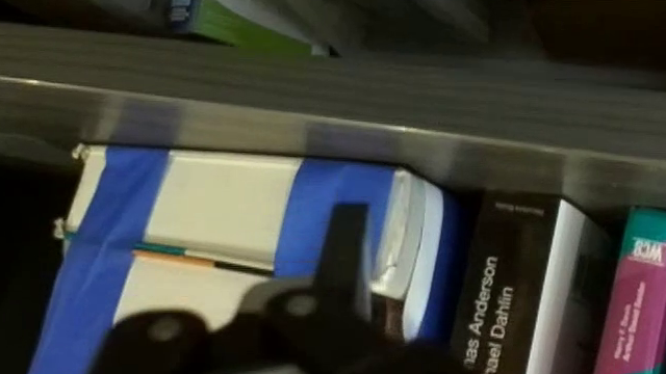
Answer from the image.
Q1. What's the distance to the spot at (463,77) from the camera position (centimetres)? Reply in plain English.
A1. The distance between the lens and the spot at (463,77) is 26 centimetres.

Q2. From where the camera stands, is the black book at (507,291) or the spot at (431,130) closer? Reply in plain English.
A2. In this photo, of the black book at (507,291) and the spot at (431,130), the one closer to the camera is the spot at (431,130).

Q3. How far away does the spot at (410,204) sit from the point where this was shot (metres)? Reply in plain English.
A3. The depth of the spot at (410,204) is 0.31 metres.

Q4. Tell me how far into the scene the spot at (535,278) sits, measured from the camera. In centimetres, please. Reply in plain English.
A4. From where the picture was taken, the spot at (535,278) is about 30 centimetres away.

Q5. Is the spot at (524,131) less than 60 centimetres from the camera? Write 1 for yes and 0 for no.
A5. 1

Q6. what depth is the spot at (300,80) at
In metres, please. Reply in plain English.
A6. The spot at (300,80) sits 0.28 metres from the camera.

